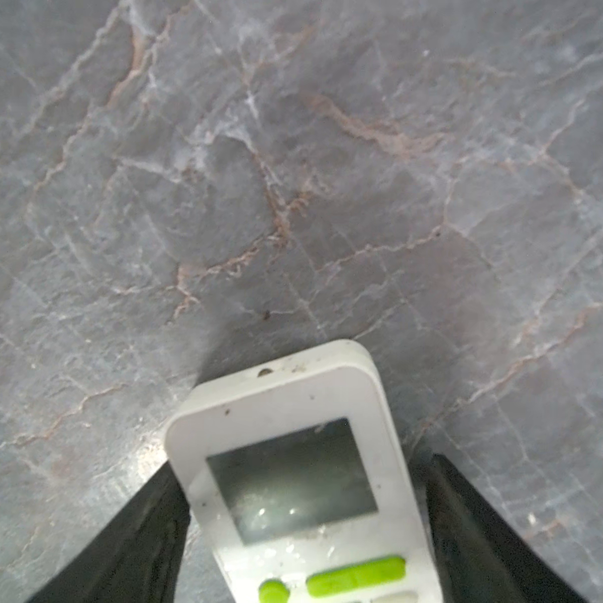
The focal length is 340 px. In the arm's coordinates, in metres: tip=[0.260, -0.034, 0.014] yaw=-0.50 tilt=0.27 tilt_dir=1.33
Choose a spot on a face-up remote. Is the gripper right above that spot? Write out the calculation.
Face-up remote: at (278, 397)
Spot straight below the gripper: (304, 481)
Offset right in the image ≈ -0.004 m
Offset up in the image ≈ 0.033 m
Image right, in the arm's axes = (cos(yaw), sin(yaw)) = (cos(-0.50), sin(-0.50)) = (0.878, -0.479)
Image up, in the arm's axes = (-sin(yaw), cos(yaw)) = (0.479, 0.878)
Move = offset right * image right + offset up * image up = -0.004 * (0.878, -0.479) + 0.033 * (0.479, 0.878) = (0.012, 0.031) m
Goal = tip + move = (0.260, -0.034) + (0.012, 0.031) = (0.272, -0.003) m
Length of the move = sqrt(0.012^2 + 0.031^2) = 0.033 m
Lined up (within 0.02 m)? 0.033 >= 0.02, so no
